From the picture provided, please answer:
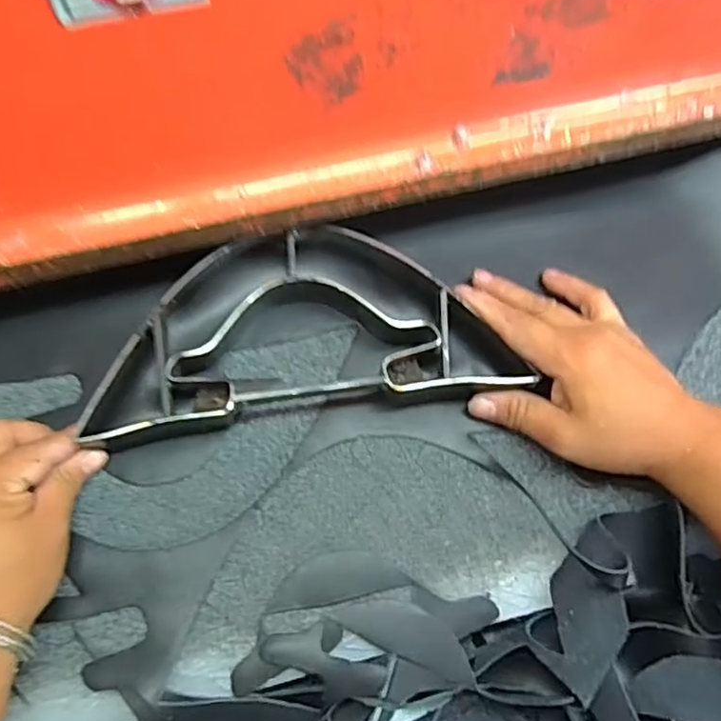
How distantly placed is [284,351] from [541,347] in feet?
0.509

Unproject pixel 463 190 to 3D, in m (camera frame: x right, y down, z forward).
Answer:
(0.063, -0.106, 0.412)

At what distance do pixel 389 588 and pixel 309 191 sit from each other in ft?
0.761

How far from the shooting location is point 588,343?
377mm

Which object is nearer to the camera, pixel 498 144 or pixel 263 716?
pixel 263 716

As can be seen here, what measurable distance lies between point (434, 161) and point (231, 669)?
310 mm

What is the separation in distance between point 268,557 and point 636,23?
1.158ft

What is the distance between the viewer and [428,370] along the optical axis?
40.9 cm

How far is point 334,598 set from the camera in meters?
0.371

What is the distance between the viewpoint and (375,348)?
1.397 feet

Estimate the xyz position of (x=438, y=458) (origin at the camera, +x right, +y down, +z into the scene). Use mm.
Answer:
(46, 59, 405)

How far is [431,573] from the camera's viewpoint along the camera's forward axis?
1.250ft

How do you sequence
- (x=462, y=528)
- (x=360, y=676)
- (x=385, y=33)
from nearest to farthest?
(x=385, y=33) → (x=360, y=676) → (x=462, y=528)

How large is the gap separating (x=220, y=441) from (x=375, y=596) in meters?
0.127

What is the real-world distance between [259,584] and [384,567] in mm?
71

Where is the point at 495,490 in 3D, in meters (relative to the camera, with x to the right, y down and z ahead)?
(0.079, 0.077, 0.403)

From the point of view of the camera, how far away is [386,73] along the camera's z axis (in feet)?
1.111

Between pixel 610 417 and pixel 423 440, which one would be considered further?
pixel 423 440

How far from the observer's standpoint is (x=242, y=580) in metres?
0.370

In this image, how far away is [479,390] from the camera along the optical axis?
16.05 inches

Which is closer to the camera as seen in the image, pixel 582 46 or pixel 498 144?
pixel 582 46

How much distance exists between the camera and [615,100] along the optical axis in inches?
16.27

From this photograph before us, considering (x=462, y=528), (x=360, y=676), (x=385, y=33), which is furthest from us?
(x=462, y=528)
